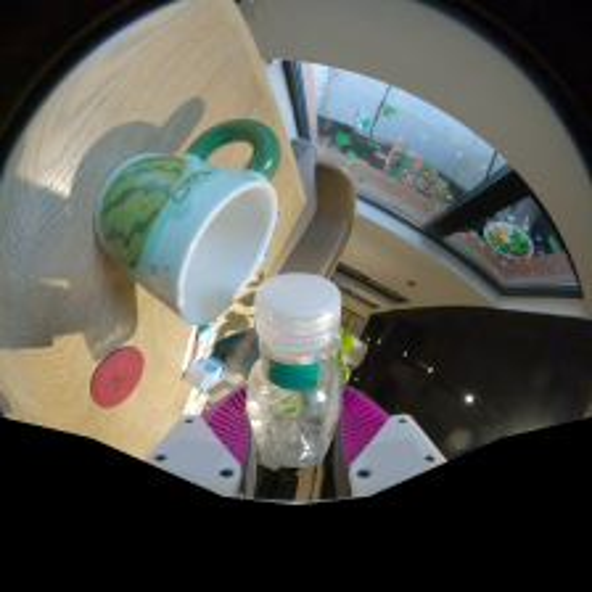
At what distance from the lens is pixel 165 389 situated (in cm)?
31.1

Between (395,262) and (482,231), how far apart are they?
121.9 centimetres

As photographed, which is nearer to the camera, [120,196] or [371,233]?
[120,196]

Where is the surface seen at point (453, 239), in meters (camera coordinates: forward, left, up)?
(1.355, -1.136, 0.406)

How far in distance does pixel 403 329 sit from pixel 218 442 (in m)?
4.70

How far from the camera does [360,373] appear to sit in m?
5.21

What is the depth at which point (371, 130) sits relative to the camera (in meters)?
0.85

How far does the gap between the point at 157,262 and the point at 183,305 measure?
0.071ft

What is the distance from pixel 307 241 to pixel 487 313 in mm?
2292

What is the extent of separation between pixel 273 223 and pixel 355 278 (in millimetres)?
4574

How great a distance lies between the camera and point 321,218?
145.0 centimetres

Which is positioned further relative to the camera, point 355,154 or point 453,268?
point 453,268

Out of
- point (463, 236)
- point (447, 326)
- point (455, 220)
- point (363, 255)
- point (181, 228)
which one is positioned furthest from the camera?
point (447, 326)

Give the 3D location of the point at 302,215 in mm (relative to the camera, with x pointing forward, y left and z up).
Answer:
(1192, -33, 429)

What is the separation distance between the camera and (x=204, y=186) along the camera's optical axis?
8.1 cm

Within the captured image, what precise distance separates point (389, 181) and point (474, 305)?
162.3 centimetres

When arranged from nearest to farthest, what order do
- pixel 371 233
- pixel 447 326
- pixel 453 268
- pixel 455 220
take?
pixel 455 220, pixel 453 268, pixel 371 233, pixel 447 326

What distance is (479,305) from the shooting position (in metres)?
1.73

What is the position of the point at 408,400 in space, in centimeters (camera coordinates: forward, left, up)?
(326.7, -188.2, -176.8)

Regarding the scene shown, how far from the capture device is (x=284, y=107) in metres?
0.82

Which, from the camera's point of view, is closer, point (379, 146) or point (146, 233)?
point (146, 233)

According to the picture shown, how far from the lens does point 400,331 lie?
168.82 inches

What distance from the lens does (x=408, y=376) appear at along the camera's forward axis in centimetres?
352.6
